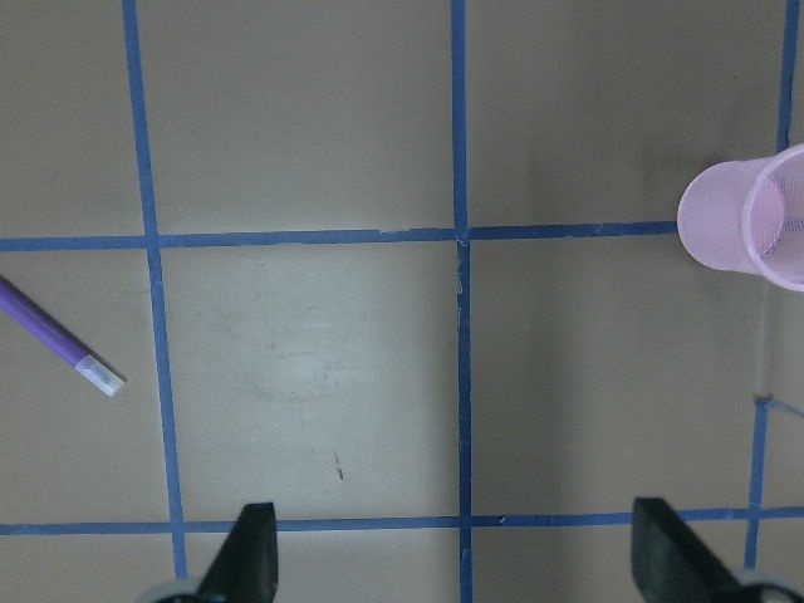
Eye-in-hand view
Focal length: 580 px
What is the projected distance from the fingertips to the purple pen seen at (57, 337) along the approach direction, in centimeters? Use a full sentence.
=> Along where the gripper points, the separation between its tips and the purple pen seen at (57, 337) is 29.6 cm.
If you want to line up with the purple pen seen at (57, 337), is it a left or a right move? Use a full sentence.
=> With respect to the fingers, the purple pen seen at (57, 337) is located on the left.
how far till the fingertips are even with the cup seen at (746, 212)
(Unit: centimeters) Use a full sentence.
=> Counting only the direction the gripper points, the cup seen at (746, 212) is ahead of the jaw tips by 19.9 cm.
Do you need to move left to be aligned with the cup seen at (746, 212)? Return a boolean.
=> false
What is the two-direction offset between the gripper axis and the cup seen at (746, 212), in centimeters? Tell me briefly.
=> It's 18.9 cm to the right and 9.0 cm up.
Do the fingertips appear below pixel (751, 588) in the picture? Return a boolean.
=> False.
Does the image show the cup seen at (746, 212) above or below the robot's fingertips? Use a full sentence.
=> The cup seen at (746, 212) appears above the robot's fingertips in the image.
